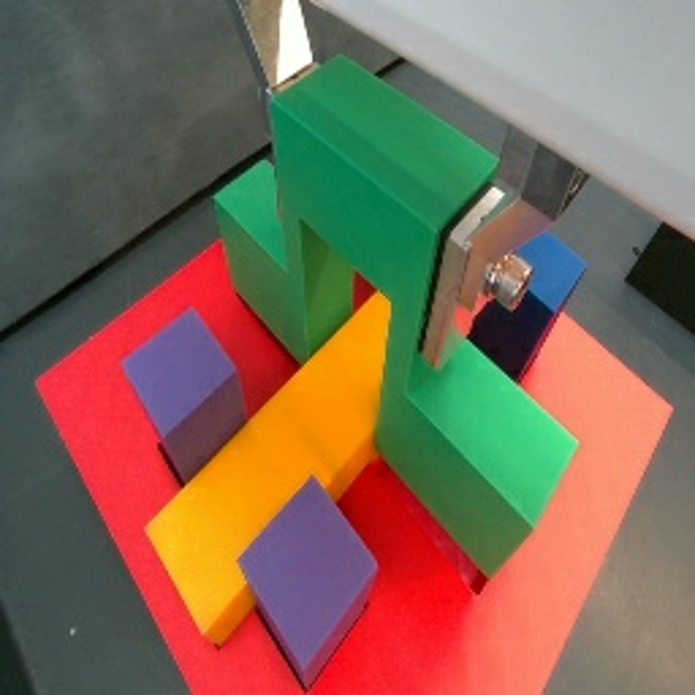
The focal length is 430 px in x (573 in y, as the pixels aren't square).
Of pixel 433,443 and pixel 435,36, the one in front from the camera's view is pixel 435,36.
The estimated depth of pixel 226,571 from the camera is 0.148 m.
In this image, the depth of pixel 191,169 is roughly 0.337 m.
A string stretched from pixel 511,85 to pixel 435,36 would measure 0.015 m.
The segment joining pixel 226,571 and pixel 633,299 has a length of 0.328 m.
